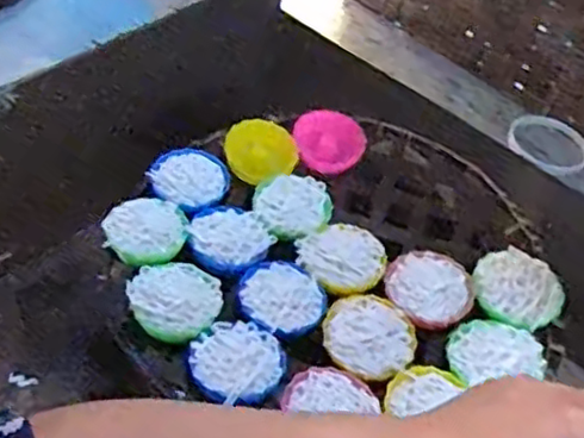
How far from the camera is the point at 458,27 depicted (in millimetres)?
989

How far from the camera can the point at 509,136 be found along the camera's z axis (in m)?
0.91

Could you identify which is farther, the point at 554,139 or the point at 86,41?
the point at 554,139

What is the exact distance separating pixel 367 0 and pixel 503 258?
0.59 meters

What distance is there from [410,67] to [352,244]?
0.45 meters

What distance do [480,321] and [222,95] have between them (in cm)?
40.8

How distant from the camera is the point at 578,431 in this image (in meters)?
0.34

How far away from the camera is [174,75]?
0.80m

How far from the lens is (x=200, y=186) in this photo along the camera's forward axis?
0.62m

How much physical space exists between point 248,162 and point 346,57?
28.4 cm

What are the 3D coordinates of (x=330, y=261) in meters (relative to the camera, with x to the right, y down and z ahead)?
(0.028, 0.031, 0.593)

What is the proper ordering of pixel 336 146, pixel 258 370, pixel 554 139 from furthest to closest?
1. pixel 554 139
2. pixel 336 146
3. pixel 258 370

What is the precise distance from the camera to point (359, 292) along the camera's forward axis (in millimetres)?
583

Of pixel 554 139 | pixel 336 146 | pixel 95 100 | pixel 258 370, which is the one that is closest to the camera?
pixel 258 370

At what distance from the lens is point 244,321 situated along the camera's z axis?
547mm

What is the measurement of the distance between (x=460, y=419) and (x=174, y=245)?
0.29 meters

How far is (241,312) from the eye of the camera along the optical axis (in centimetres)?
55.1

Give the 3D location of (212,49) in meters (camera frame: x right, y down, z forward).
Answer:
(-0.085, -0.181, 0.815)

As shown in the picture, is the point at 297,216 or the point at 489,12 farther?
the point at 489,12

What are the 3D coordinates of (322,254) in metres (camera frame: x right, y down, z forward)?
(0.022, 0.026, 0.594)

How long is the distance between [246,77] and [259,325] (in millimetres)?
390

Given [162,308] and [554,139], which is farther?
[554,139]

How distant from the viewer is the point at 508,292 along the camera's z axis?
0.58m
